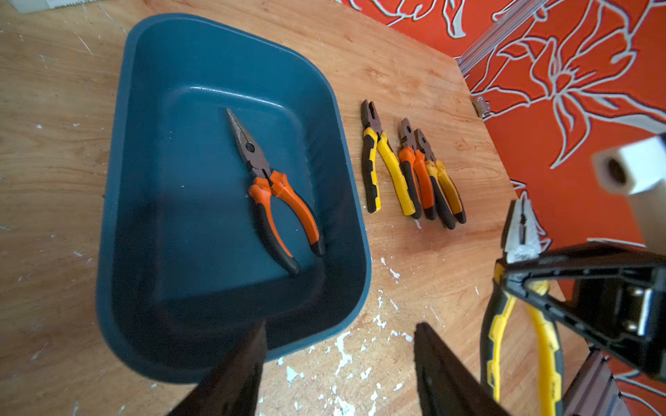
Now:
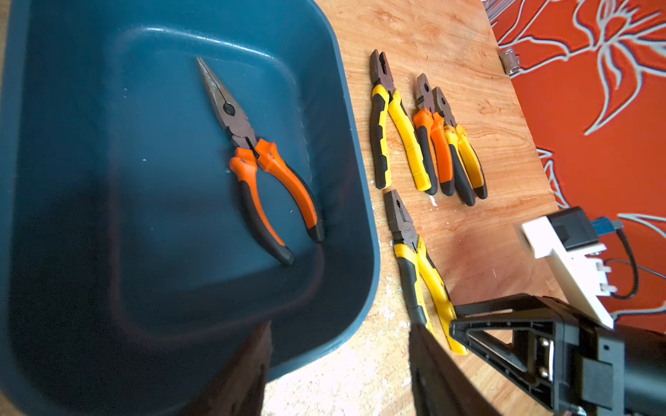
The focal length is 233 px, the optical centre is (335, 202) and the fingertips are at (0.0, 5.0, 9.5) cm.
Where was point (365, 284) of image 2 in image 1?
[359, 287]
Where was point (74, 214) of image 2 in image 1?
[138, 225]
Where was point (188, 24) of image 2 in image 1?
[219, 83]
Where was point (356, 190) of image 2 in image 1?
[351, 213]
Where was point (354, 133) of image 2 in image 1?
[349, 167]
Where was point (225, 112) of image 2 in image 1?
[247, 149]
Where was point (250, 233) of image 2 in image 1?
[264, 247]
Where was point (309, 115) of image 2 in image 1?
[312, 152]
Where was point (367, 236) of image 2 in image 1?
[361, 251]
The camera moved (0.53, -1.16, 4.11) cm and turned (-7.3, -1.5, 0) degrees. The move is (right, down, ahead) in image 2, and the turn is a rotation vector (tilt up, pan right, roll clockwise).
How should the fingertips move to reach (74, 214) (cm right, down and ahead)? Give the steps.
In image 1: (138, 225)
Lens distortion: small
Without the rotation = (138, 225) rotated by (7.3, 1.5, 0) degrees = (149, 195)
Disparity in x = 149 − 74 = 75 px
Pixels from centre = 149 − 335 = -186 px
Depth = (focal length × move right − pixels from centre × move ahead) ÷ disparity = (233 × 0.53 − (-186) × 4.11) ÷ 75 = (123.49 − (-764.46)) ÷ 75 = 887.95 ÷ 75 = 11.8 cm
Right of the camera = (x − centre x) × depth ÷ focal length = (74 − 335) × 11.8 ÷ 233 = -13.2 cm
Down from the camera = (y − centre y) × depth ÷ focal length = (214 − 202) × 11.8 ÷ 233 = 0.6 cm
Offset = (right, down, depth) − fingertips = (-13.2, 0.6, 11.8) − (0.0, 5.0, 9.5) = (-13.2, -4.4, 2.3) cm
Between the fingers? no
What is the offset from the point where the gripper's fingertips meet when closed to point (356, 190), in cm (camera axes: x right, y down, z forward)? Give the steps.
In image 1: (351, 213)
Lens distortion: small
Without the rotation = (351, 213) rotated by (7.3, 1.5, 0) degrees = (357, 183)
Disparity in y = 183 − 190 = -7 px, too small to triangulate
Estimated depth ≈ 17.2 cm
Right of the camera = (x − centre x) × depth ÷ focal length = (356 − 335) × 17.2 ÷ 233 = 1.6 cm
Down from the camera = (y − centre y) × depth ÷ focal length = (190 − 202) × 17.2 ÷ 233 = -0.9 cm
Offset = (right, down, depth) − fingertips = (1.6, -0.9, 17.2) − (0.0, 5.0, 9.5) = (1.6, -5.9, 7.7) cm
Between the fingers? no
